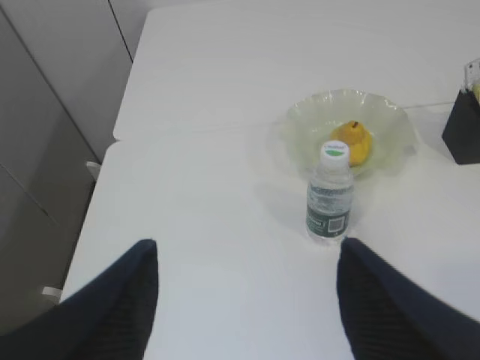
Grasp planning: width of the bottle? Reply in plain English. The bottle: about 5.5 centimetres.
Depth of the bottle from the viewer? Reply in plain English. The camera is 44.1 centimetres from the bottle.
